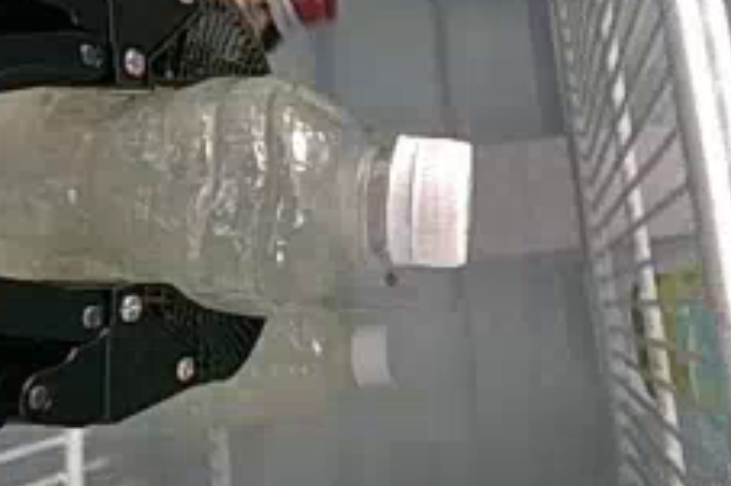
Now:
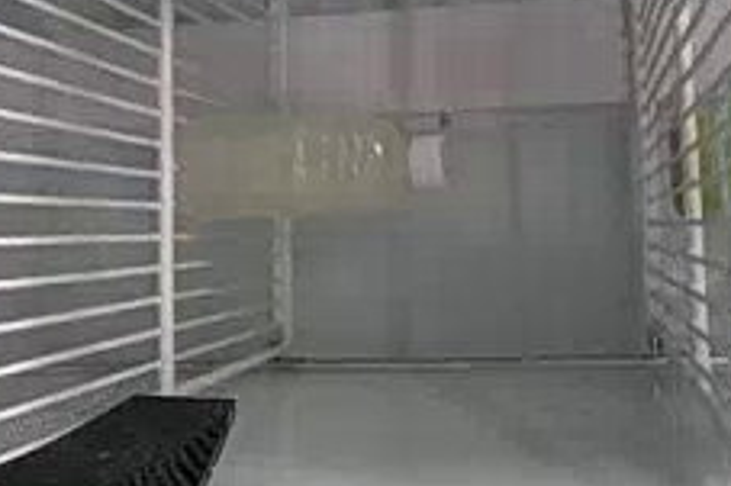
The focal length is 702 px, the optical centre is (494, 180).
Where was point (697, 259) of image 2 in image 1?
[674, 461]
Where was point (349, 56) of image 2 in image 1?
hidden
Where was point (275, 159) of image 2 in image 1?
hidden
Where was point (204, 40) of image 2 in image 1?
hidden
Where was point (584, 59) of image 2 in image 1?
[533, 206]
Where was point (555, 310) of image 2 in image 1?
[524, 479]
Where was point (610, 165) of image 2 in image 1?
[569, 314]
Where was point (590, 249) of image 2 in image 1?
[556, 407]
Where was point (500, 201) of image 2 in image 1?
[456, 361]
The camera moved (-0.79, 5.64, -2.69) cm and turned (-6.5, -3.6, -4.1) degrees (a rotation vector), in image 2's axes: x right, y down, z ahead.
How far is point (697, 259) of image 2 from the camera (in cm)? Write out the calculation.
Match in image 1: (674, 461)
Lens distortion: small
Without the rotation = (674, 461) rotated by (6.5, 3.6, 4.1) degrees = (696, 389)
Parallax in y = 389 - 259 = 130 px
Pixels from centre = 389 - 180 = 209 px
Depth = (focal length * move down - pixels from centre * move ahead) / parallax = (702 * 5.64 - 209 * (-2.69)) / 130 = (3959.28 - (-562.21)) / 130 = 4521.49 / 130 = 34.8 cm
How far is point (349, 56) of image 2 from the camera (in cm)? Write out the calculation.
Match in image 1: hidden, so can't triangulate
Depth: about 55.4 cm
